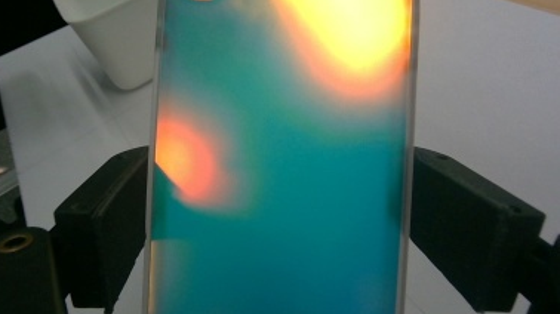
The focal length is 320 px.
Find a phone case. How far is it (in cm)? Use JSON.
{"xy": [282, 145], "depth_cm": 7.6}
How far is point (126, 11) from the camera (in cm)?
29.3
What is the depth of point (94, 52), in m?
0.31
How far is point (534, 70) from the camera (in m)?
0.27
